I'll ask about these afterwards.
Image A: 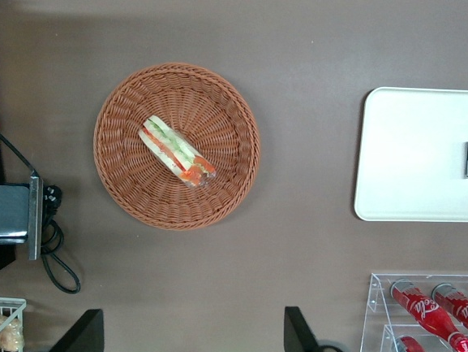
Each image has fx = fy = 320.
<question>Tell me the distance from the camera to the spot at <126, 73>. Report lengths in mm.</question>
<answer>588 mm</answer>
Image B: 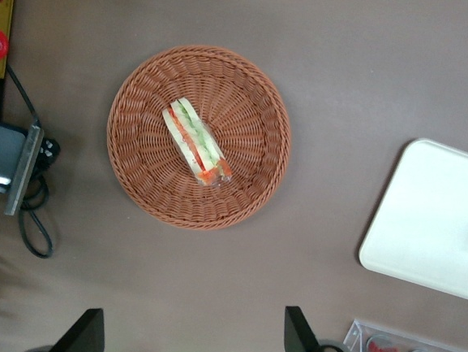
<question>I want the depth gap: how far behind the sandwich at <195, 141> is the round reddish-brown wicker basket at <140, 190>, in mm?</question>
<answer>74 mm</answer>
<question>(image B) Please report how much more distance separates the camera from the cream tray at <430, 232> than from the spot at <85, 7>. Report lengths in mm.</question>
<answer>85 mm</answer>
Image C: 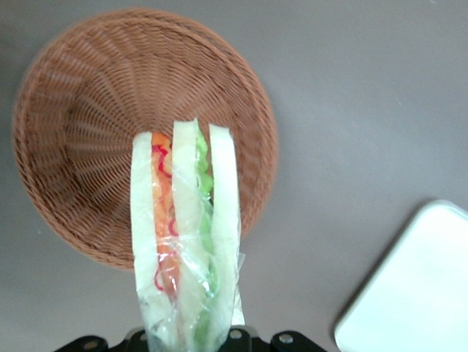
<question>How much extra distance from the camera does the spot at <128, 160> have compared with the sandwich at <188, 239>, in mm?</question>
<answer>271 mm</answer>
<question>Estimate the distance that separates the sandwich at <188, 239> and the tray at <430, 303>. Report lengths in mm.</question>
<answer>487 mm</answer>
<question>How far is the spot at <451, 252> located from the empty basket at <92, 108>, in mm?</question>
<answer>521 mm</answer>
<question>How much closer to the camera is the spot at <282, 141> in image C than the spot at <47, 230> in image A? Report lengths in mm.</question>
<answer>220 mm</answer>
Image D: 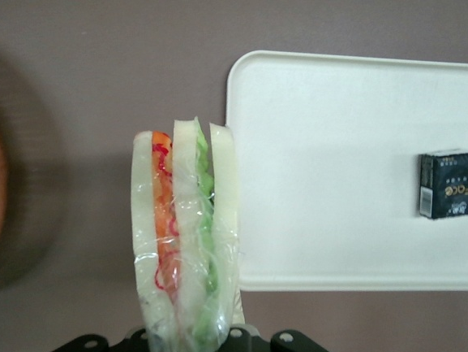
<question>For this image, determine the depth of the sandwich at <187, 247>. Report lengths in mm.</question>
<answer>122 mm</answer>
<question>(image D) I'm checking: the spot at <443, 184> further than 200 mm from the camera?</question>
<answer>yes</answer>
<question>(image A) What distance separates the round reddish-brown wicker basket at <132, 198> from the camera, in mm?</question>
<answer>592 mm</answer>
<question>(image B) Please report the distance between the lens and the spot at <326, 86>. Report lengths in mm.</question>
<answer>544 mm</answer>
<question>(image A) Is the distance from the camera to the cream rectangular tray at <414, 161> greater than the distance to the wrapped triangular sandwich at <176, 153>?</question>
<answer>yes</answer>
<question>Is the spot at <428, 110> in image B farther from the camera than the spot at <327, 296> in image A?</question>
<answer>no</answer>
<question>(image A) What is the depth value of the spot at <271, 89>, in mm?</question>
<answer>600 mm</answer>
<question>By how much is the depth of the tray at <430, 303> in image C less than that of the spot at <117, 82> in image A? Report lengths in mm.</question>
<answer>134 mm</answer>
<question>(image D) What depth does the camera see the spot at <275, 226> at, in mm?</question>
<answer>365 mm</answer>
